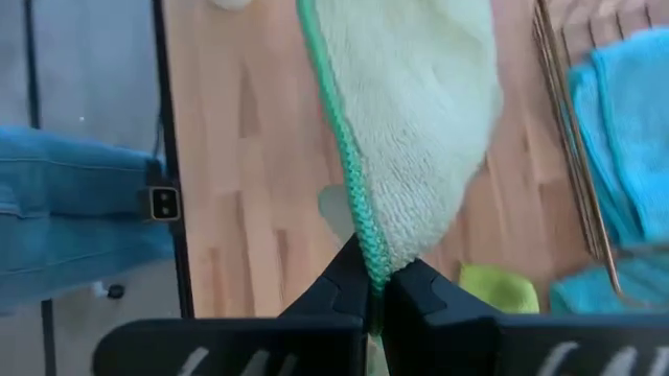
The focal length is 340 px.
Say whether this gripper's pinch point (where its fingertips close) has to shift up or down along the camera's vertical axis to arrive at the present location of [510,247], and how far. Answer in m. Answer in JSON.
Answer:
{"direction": "down", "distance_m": 0.044}

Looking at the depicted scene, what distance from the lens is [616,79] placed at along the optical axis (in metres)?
0.320

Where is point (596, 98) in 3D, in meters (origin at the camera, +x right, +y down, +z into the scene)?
(0.251, -0.088, 0.327)

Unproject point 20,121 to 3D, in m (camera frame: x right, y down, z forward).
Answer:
(-1.685, -0.356, 1.771)

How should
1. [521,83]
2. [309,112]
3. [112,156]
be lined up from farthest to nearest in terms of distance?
[112,156]
[309,112]
[521,83]

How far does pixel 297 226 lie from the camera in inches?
16.84

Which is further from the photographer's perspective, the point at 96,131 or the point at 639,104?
the point at 96,131

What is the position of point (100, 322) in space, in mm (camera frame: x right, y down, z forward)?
(-1099, 615, 1544)

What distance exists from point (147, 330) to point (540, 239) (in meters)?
0.401

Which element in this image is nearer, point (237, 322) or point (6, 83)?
point (237, 322)

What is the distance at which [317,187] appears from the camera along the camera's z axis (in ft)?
1.389

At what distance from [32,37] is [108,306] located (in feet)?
4.842

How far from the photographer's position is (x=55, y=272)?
1.685ft

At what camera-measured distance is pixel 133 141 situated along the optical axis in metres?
1.562

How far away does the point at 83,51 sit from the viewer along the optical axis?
5.496 ft

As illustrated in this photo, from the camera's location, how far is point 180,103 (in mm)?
483

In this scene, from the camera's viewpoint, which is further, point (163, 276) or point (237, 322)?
point (163, 276)

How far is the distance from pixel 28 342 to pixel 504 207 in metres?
2.224

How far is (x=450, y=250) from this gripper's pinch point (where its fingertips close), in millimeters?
298

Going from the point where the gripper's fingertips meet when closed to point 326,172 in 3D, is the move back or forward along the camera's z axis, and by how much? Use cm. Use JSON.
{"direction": "forward", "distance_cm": 31.2}

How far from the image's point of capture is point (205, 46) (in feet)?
1.567

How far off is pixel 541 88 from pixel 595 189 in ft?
0.393

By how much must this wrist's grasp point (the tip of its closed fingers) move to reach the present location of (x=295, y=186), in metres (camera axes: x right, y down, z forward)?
(-0.066, -0.022, 0.322)

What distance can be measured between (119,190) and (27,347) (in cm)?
165.1

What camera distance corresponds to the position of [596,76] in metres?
0.324

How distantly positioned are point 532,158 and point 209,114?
1.344ft

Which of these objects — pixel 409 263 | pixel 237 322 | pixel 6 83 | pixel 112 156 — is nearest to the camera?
pixel 237 322
